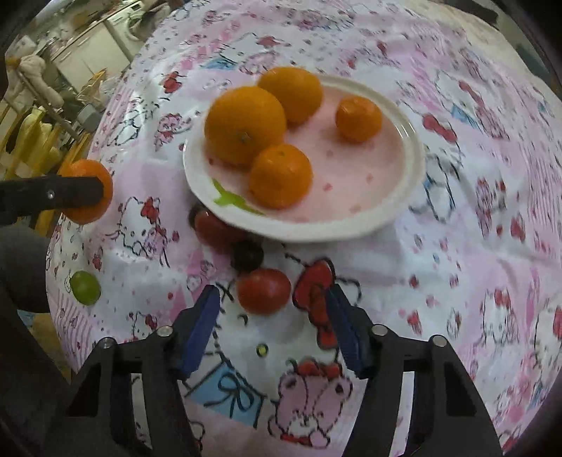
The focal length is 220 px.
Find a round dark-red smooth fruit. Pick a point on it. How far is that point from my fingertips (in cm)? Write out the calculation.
Where the fingertips would meet: pixel (273, 293), depth ≈ 12.9 cm
Round dark-red smooth fruit: pixel (264, 291), depth ≈ 12.4 cm
Forward = object depth - fingertip depth = 12.4 - 12.9 = -0.5 cm
Right of the fingertips ≈ -0.6 cm
Down from the fingertips ≈ -0.3 cm
Total distance = sqrt(forward^2 + right^2 + down^2) = sqrt((-0.5)^2 + (-0.6)^2 + (-0.3)^2) = 0.8 cm
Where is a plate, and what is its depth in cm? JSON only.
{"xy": [364, 184], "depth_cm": 15.3}
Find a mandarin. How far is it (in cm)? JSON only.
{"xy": [244, 121], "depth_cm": 13.1}
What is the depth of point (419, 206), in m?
0.136
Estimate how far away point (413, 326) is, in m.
0.106
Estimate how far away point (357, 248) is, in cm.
13.4
